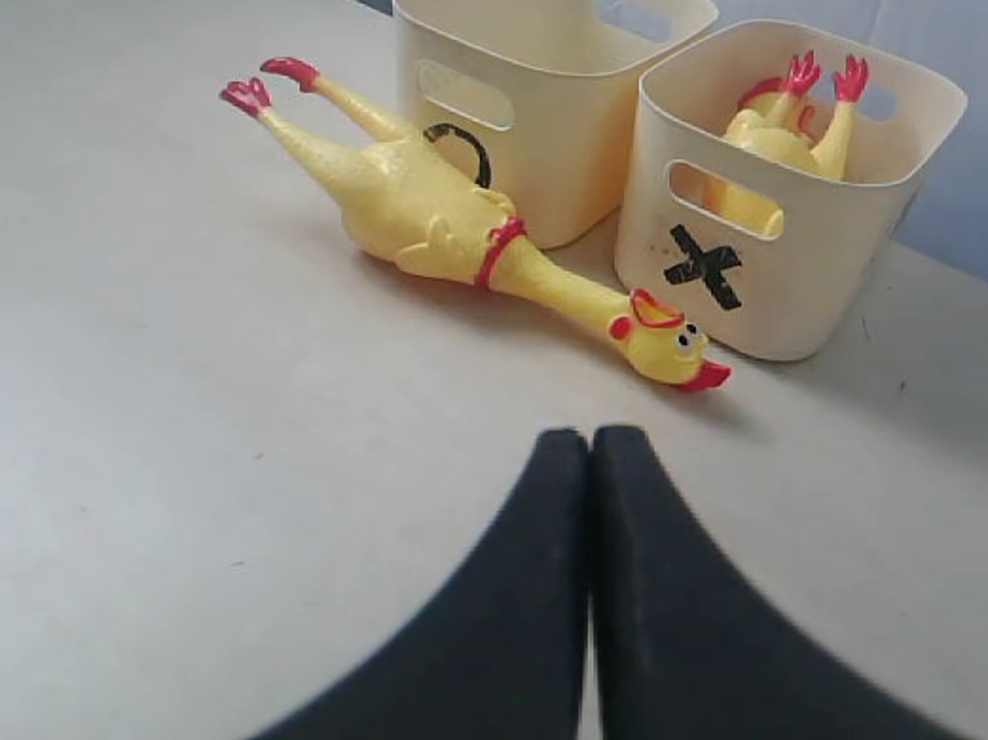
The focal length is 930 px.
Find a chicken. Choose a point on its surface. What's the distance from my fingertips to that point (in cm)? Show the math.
Where the fingertips would meet: pixel (585, 493), depth ≈ 12.0 cm
Chicken: pixel (414, 213), depth ≈ 57.2 cm
Forward = object depth - fingertip depth = 57.2 - 12.0 = 45.2 cm
Right of the fingertips ≈ -10.7 cm
Down from the fingertips ≈ -5.1 cm
Straight-line distance = √(forward² + right² + down²) = √(45.2² + (-10.7)² + (-5.1)²) = 46.7 cm
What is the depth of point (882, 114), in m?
0.743
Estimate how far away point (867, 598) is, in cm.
46.0
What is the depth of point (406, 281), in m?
0.609
